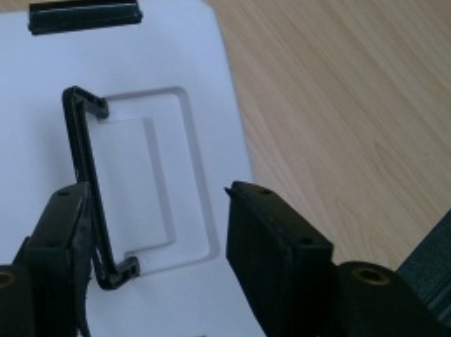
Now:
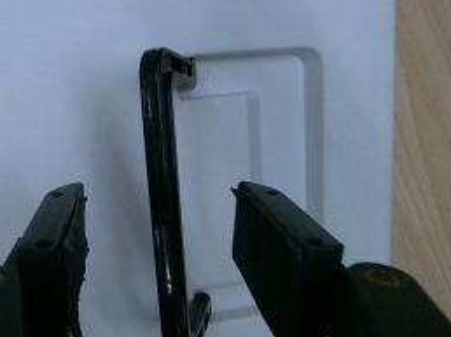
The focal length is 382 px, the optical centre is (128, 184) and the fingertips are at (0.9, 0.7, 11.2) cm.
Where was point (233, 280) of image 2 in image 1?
[151, 245]
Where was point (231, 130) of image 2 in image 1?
[137, 143]
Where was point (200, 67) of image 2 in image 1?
[110, 104]
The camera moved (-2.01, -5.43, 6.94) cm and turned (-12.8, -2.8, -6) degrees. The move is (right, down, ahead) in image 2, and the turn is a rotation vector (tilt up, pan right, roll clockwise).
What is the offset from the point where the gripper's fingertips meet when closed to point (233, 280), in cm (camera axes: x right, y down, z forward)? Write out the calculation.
Same point in image 1: (151, 245)
Lens distortion: small
With the camera's turn undone = (151, 245) rotated by (12.8, 2.8, 6) degrees = (167, 162)
Disparity in y = 162 - 280 = -118 px
Pixels from centre = 162 - 184 = -22 px
Depth = (focal length × move down - pixels from centre × move ahead) / disparity = (382 × (-5.43) - (-22) × 6.94) / (-118) = (-2074.26 - (-152.68)) / (-118) = -1921.58 / (-118) = 16.3 cm
Right of the camera = (x - centre x) × depth / focal length = (233 - 128) × 16.3 / 382 = 4.5 cm
Down from the camera = (y - centre y) × depth / focal length = (280 - 184) × 16.3 / 382 = 4.1 cm
Offset = (right, down, depth) - fingertips = (4.5, 4.1, 16.3) - (0.9, 0.7, 11.2) = (3.6, 3.4, 5.1) cm
Between the fingers? no
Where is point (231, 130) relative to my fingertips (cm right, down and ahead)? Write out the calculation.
Same point in image 1: (137, 143)
Lens distortion: small
With the camera's turn undone = (137, 143) rotated by (12.8, 2.8, 6) degrees = (166, 55)
Disparity in y = 55 - 130 = -75 px
Pixels from centre = 55 - 184 = -129 px
Depth = (focal length × move down - pixels from centre × move ahead) / disparity = (382 × (-5.43) - (-129) × 6.94) / (-75) = (-2074.26 - (-895.26)) / (-75) = -1179 / (-75) = 15.7 cm
Right of the camera = (x - centre x) × depth / focal length = (231 - 128) × 15.7 / 382 = 4.2 cm
Down from the camera = (y - centre y) × depth / focal length = (130 - 184) × 15.7 / 382 = -2.2 cm
Offset = (right, down, depth) - fingertips = (4.2, -2.2, 15.7) - (0.9, 0.7, 11.2) = (3.3, -2.9, 4.5) cm
Between the fingers? no
